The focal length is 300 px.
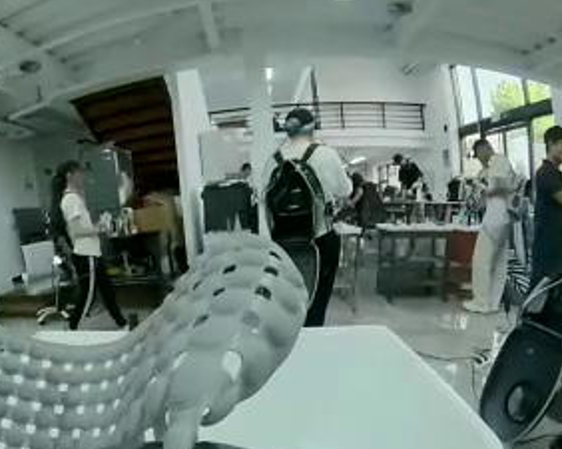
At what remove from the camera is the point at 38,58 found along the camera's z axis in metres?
2.040

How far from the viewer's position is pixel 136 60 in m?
2.633

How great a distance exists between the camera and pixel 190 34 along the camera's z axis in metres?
2.634

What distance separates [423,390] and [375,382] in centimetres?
12.5

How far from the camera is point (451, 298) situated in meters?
3.085

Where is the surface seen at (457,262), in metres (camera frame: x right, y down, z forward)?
(1.910, 0.326, 3.194)

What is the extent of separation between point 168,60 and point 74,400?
3194mm

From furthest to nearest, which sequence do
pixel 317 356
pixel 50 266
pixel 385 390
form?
1. pixel 50 266
2. pixel 317 356
3. pixel 385 390

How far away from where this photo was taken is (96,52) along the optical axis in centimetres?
244.9

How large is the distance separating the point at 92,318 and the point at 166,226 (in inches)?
48.39

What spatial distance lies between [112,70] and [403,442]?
3.460 meters

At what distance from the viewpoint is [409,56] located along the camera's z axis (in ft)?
10.621

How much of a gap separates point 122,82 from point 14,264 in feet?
8.849

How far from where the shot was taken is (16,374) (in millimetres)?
147

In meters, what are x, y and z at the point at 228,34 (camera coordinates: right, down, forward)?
(-0.404, -1.875, 2.800)

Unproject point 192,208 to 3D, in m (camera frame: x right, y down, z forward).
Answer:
(-0.972, -0.202, 3.268)

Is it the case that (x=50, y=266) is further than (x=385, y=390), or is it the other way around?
(x=50, y=266)

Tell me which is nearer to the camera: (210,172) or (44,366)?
(44,366)

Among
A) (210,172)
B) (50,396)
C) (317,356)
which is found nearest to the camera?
(50,396)

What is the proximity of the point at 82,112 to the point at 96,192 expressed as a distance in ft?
3.599

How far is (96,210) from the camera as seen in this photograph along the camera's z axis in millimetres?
2964

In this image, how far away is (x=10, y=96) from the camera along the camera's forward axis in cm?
236.1

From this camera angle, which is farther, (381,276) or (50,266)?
(381,276)
